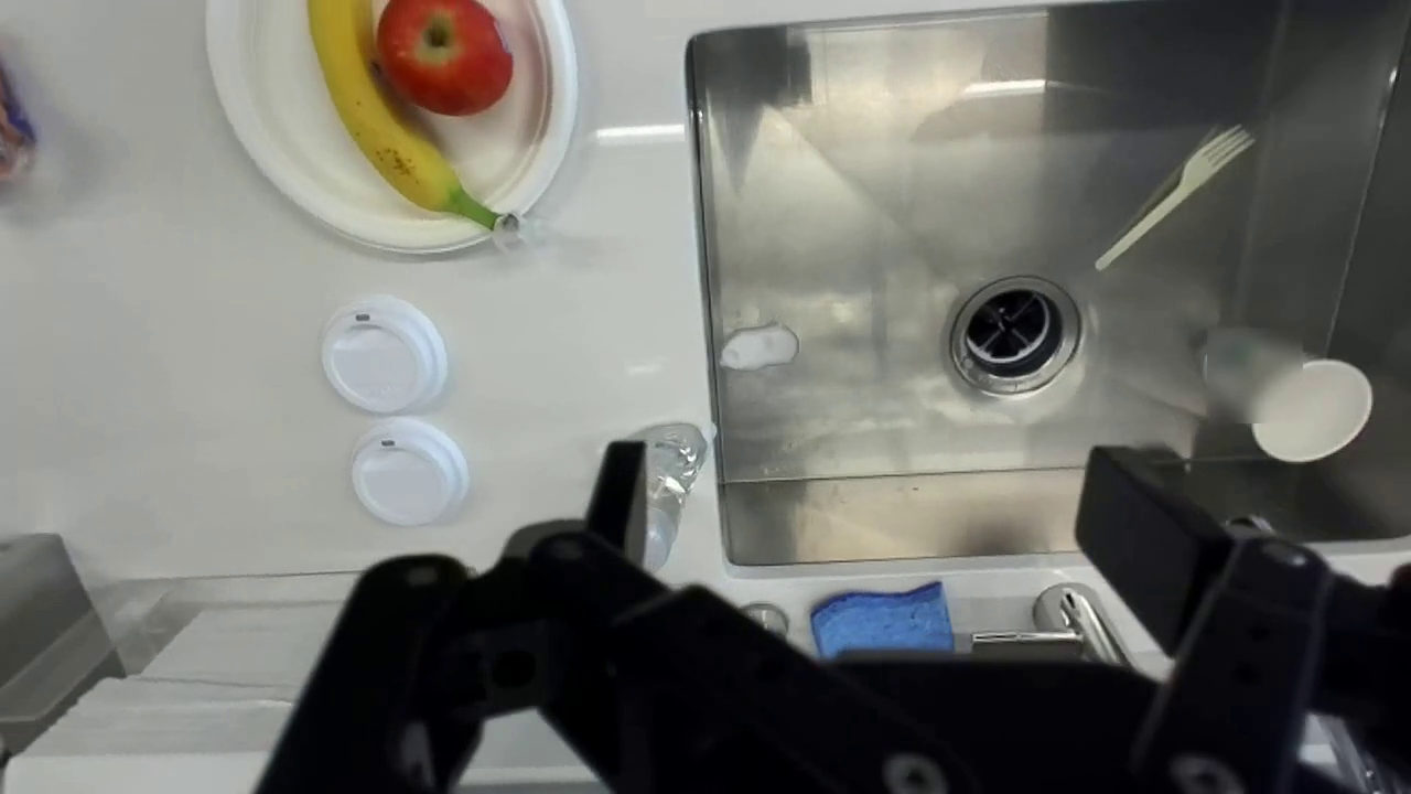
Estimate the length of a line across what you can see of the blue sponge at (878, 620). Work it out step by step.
Physical size ~ 11.0 cm
Endpoints: (811, 624), (948, 616)
Size in the image = sqrt((948 - 811)**2 + (624 - 616)**2) = 137 px
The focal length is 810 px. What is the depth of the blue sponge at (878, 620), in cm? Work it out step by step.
Depth = focal length * physical size / size in the image = 810 * 11.0 / 137 = 65.0 cm
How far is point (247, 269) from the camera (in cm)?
57.2
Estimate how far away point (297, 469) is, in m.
0.637
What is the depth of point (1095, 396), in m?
0.773
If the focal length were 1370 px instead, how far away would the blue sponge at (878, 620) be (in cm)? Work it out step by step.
Depth = focal length * physical size / size in the image = 1370 * 11.0 / 137 = 110.0 cm
